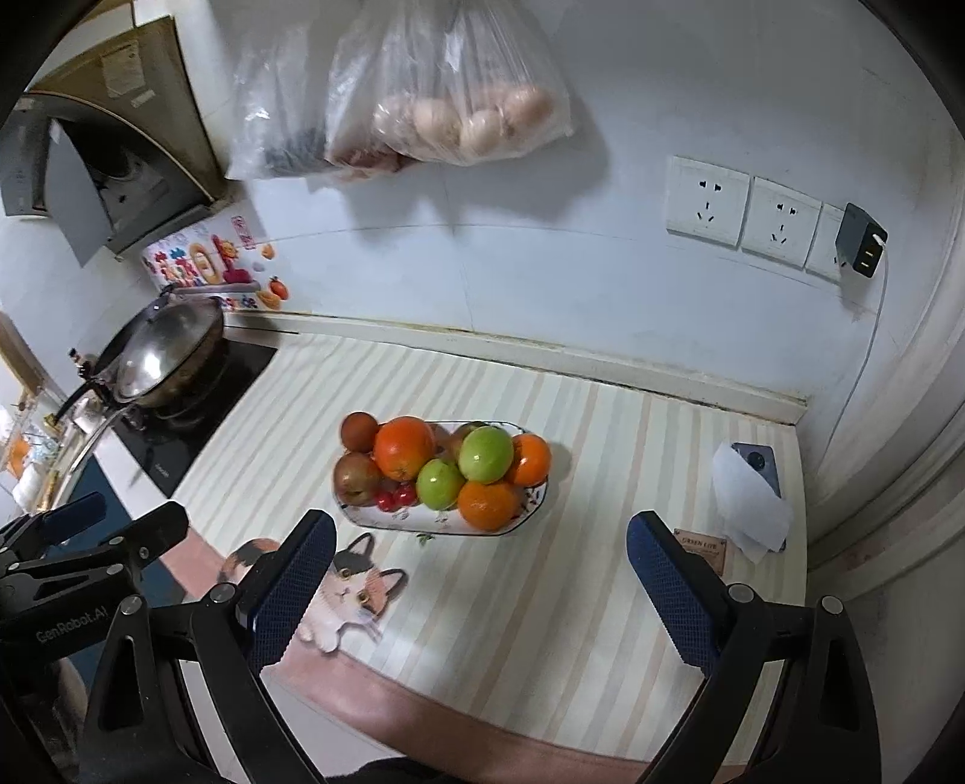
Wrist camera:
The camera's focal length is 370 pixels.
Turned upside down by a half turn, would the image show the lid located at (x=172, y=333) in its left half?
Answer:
no
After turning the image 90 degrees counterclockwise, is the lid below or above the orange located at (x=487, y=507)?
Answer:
below
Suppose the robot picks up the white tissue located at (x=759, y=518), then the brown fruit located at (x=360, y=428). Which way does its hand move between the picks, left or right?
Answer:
left
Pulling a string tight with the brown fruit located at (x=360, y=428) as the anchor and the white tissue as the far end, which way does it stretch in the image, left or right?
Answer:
right
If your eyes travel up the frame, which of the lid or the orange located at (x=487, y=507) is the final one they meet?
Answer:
the lid
